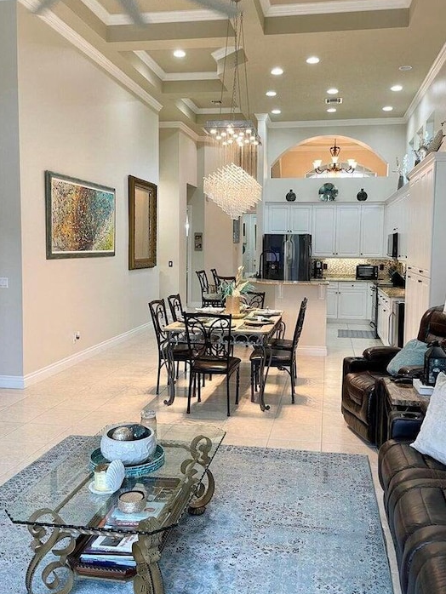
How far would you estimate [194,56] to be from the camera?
7.48 meters

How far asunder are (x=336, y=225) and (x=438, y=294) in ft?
18.8

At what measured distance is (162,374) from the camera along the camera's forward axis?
6.01 m

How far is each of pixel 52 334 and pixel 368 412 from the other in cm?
378

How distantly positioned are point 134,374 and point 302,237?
15.3 ft

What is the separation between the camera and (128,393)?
526cm

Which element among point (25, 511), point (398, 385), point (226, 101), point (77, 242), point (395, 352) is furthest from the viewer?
point (226, 101)

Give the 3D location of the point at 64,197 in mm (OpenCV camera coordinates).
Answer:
(-1865, -1178, 5976)

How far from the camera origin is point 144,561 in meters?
2.06

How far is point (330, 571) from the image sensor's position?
2.38 m

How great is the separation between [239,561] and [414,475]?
0.94 meters

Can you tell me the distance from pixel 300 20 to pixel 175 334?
154 inches

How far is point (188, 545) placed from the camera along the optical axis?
101 inches

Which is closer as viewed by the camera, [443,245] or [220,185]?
[443,245]

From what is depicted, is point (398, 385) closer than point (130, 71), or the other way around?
point (398, 385)

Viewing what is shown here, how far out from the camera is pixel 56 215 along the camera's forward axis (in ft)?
19.1

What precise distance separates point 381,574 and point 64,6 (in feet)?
19.4

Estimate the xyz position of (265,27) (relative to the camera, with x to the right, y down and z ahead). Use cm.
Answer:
(51, -317, 586)

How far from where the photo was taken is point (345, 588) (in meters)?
2.26

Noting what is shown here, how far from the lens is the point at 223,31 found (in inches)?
235

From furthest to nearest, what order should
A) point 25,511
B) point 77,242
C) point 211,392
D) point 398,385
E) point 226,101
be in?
point 226,101
point 77,242
point 211,392
point 398,385
point 25,511

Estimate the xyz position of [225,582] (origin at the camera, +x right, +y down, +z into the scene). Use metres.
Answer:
(0.01, 1.30, 2.30)

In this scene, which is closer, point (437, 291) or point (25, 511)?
point (25, 511)
